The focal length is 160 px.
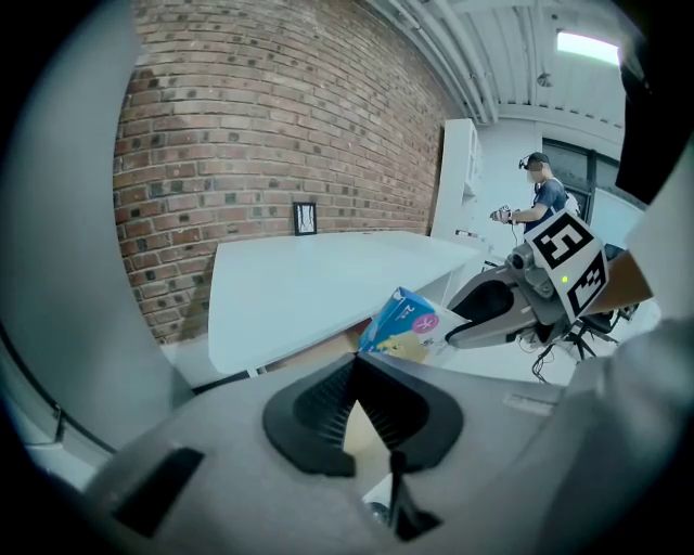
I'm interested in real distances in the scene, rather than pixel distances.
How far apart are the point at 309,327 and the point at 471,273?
1624mm

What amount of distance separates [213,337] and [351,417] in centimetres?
34.4

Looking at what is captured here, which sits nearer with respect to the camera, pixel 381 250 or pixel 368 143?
pixel 381 250

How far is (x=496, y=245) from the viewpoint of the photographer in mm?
1830

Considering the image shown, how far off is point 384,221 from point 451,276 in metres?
0.61

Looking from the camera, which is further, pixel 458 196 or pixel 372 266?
pixel 458 196

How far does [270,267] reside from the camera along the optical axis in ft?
1.21

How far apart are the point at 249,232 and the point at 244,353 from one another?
0.61 metres

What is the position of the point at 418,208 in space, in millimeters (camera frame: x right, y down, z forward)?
(604, -606, 1396)

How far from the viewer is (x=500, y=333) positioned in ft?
0.42

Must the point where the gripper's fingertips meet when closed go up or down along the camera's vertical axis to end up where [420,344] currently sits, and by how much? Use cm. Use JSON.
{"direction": "down", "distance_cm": 2.9}

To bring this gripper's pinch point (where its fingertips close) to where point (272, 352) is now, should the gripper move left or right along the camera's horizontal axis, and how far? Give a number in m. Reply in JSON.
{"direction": "left", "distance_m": 0.094}

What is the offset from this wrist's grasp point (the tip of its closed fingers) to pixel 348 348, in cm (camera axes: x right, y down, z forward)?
(-1.9, 16.0, 33.5)

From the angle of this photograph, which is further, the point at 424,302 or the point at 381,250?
the point at 381,250

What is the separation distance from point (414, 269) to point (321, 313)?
12.19 inches

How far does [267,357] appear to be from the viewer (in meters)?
0.15

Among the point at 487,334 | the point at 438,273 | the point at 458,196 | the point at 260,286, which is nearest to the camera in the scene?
the point at 487,334

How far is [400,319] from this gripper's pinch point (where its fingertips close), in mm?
63

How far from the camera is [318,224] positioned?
0.81 metres

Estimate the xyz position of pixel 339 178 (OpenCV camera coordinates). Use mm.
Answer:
(-66, -505, 789)

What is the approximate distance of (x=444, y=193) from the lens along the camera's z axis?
1382 mm

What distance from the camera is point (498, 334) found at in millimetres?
131

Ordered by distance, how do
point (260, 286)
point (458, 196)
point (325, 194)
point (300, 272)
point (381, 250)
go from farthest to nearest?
point (458, 196) → point (325, 194) → point (381, 250) → point (300, 272) → point (260, 286)

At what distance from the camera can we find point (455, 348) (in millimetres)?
186

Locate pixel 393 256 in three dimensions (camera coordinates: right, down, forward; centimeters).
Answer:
(13.7, -6.1, 54.3)

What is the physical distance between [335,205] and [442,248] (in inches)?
23.74

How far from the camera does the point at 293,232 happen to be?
73.5cm
